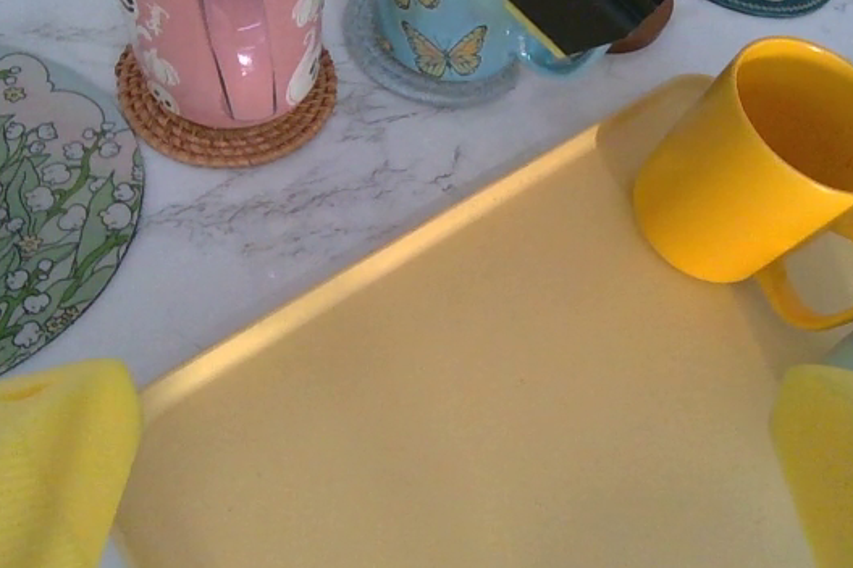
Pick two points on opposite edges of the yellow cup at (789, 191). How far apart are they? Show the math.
Actual span ≈ 10.4 cm
Opposite edges: (749, 276), (851, 63)
Apparent span = sqrt((851 - 749)^2 + (276 - 63)^2) = 236 px
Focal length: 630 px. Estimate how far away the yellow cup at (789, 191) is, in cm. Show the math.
Depth = focal length * actual span / apparent span = 630 * 10.4 / 236 = 27.8 cm
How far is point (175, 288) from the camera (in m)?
0.268
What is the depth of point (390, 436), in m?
0.252
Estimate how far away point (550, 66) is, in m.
0.332
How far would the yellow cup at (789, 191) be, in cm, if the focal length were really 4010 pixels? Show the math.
Depth = focal length * actual span / apparent span = 4010 * 10.4 / 236 = 176.7 cm
